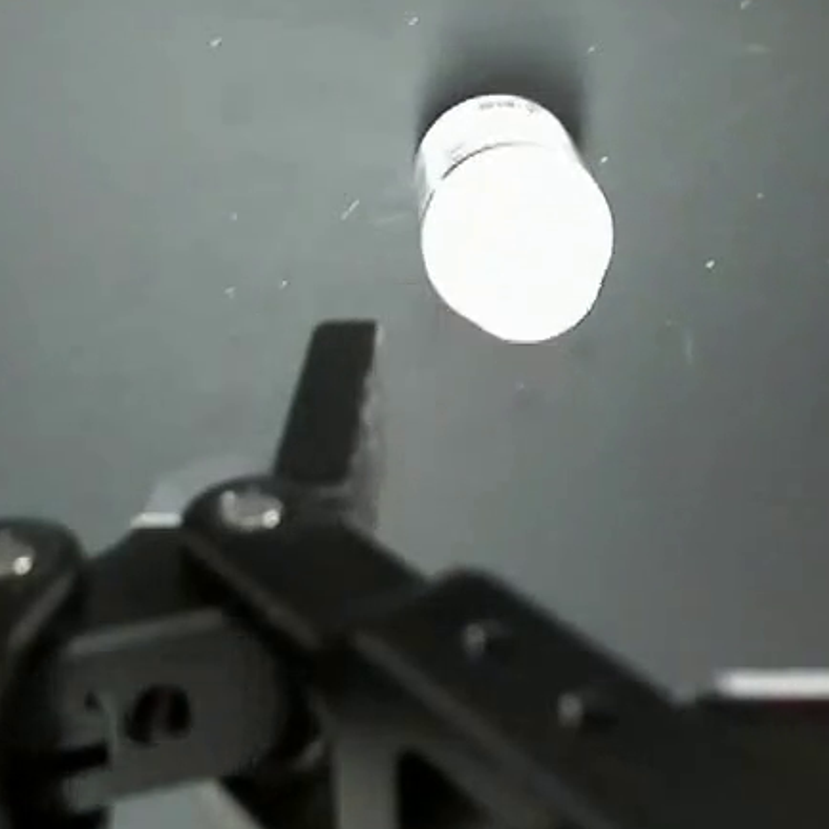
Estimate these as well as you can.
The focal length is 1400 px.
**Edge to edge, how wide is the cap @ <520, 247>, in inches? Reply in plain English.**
A grasp on the cap @ <520, 247> requires a jaw opening of about 2.2 inches.

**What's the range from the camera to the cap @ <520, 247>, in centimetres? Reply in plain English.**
The z-distance from the camera to the cap @ <520, 247> is 40.2 centimetres.

